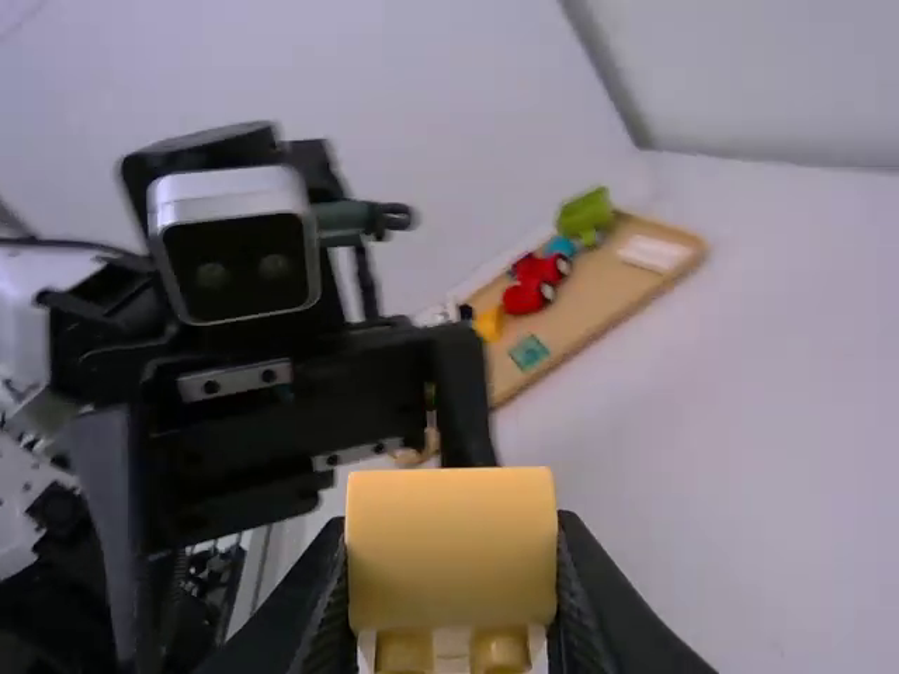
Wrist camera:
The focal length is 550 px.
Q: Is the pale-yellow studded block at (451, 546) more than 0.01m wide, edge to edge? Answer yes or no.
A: Yes
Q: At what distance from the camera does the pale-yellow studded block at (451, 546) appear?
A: 0.080m
